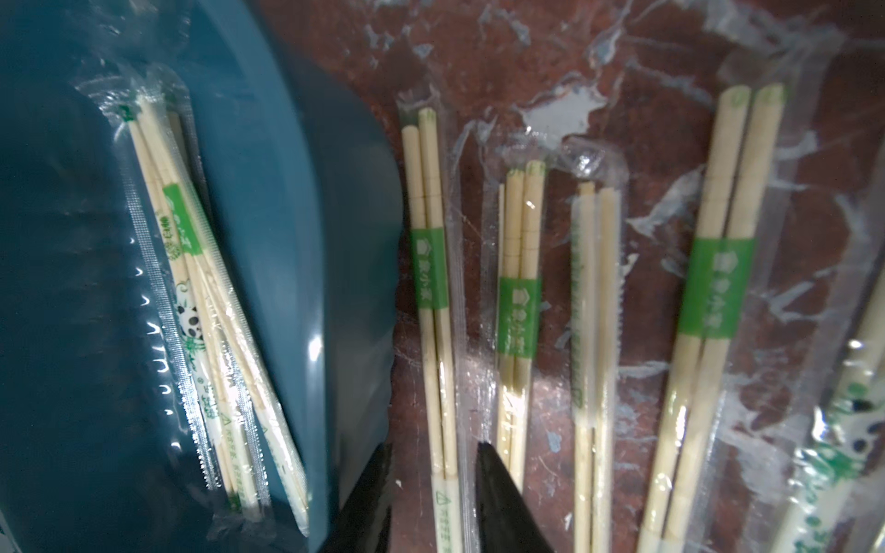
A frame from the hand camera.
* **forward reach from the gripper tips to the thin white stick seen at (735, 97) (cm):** 2.6
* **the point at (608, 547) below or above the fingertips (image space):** below
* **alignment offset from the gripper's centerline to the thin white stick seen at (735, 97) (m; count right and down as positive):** 0.074, -0.091
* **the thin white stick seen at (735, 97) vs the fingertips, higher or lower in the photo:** higher
